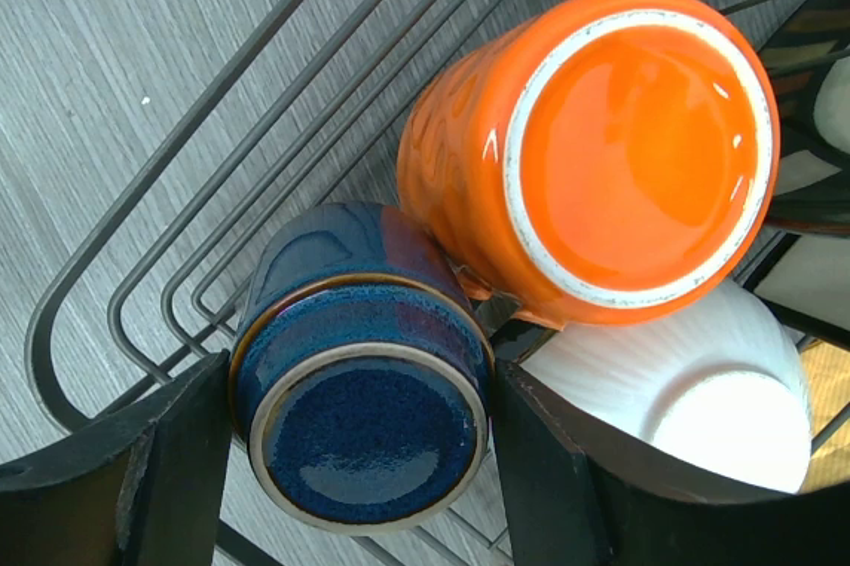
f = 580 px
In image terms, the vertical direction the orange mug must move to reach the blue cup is down.
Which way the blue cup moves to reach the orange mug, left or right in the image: right.
